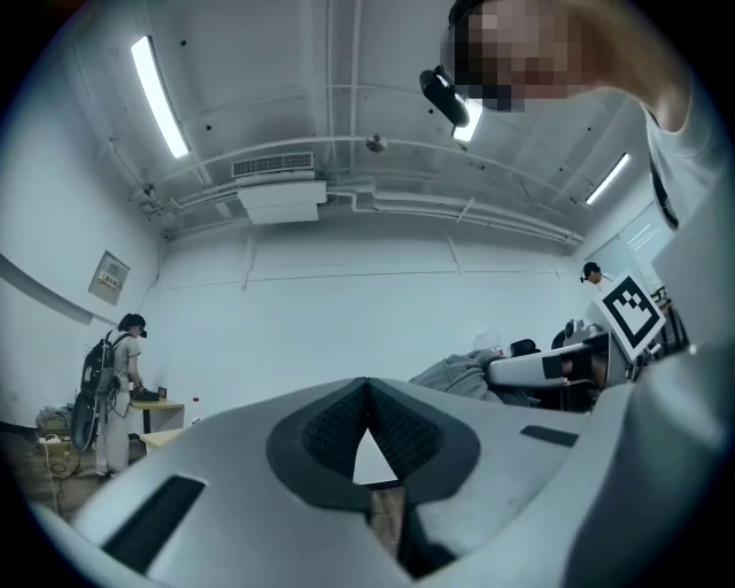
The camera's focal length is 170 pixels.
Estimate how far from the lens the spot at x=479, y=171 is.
2.32 m
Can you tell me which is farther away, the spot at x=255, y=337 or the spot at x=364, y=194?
the spot at x=364, y=194
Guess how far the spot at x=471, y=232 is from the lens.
2.50 m
